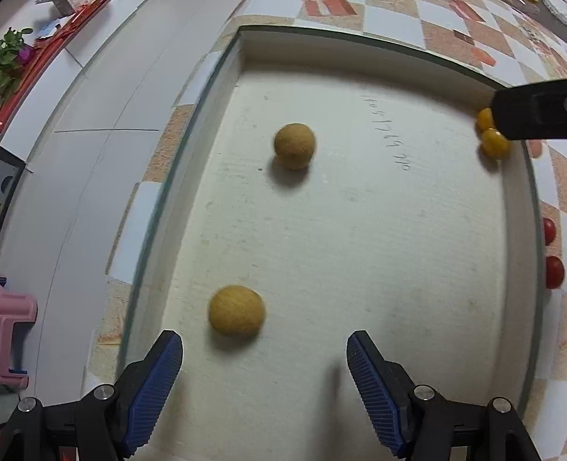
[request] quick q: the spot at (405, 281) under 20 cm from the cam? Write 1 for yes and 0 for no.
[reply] 1
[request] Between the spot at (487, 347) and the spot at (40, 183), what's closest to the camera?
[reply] spot at (487, 347)
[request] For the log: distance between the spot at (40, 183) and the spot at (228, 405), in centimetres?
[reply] 128.7
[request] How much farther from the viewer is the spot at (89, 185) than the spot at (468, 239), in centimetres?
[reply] 70.1
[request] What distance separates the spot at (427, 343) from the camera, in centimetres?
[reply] 13.1
